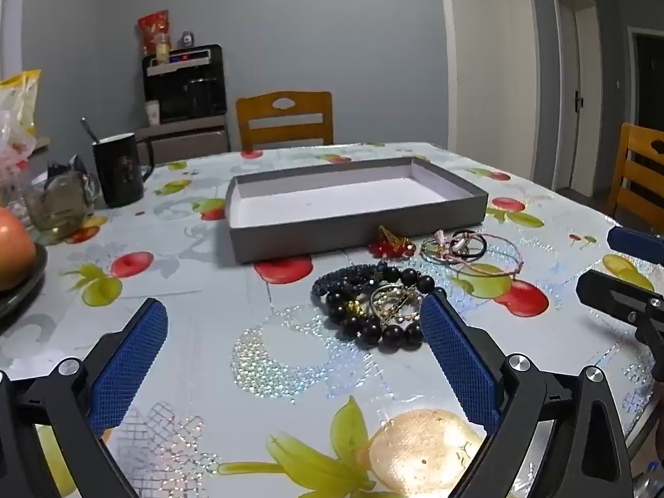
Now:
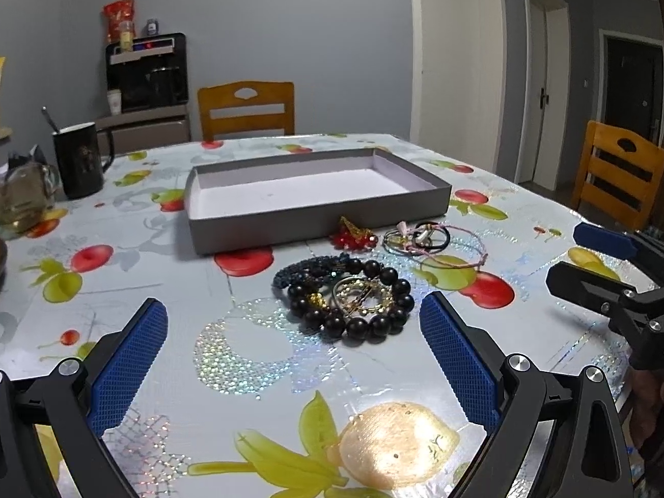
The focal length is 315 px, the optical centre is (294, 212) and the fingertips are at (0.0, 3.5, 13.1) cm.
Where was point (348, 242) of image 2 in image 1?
[386, 251]
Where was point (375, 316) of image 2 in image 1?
[411, 324]
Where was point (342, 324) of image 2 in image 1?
[378, 331]
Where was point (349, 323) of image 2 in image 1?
[385, 330]
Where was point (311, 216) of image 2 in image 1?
[349, 225]
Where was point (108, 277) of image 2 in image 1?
[148, 283]
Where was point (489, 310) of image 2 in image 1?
[523, 318]
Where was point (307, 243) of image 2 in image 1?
[345, 251]
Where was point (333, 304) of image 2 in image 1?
[370, 312]
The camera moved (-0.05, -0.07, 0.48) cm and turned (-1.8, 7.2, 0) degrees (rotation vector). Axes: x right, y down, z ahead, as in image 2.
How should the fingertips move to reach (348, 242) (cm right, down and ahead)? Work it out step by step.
Same point in image 1: (386, 251)
Lens distortion: small
Corrected for the turn = (386, 251) rotated by (1.8, -7.2, 0) degrees = (344, 240)
Shift in x = 344 - 348 = -4 px, too small to triangulate
Depth by eye ≈ 29.6 cm
Right of the camera = (x - centre x) · depth / focal length = (348 - 294) · 29.6 / 315 = 5.1 cm
Down from the camera = (y - centre y) · depth / focal length = (242 - 212) · 29.6 / 315 = 2.8 cm
Offset = (right, down, depth) - fingertips = (5.1, 2.8, 29.6) - (0.0, 3.5, 13.1) = (5.1, -0.7, 16.5) cm
Between the fingers? no
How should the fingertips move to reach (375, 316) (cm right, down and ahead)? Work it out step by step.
Same point in image 1: (411, 324)
Lens distortion: too large to triangulate
Depth by eye ≈ 19.2 cm
Right of the camera ≈ 5.2 cm
Down from the camera ≈ 6.8 cm
Offset = (right, down, depth) - fingertips = (5.2, 6.8, 19.2) - (0.0, 3.5, 13.1) = (5.2, 3.3, 6.1) cm
Between the fingers? no
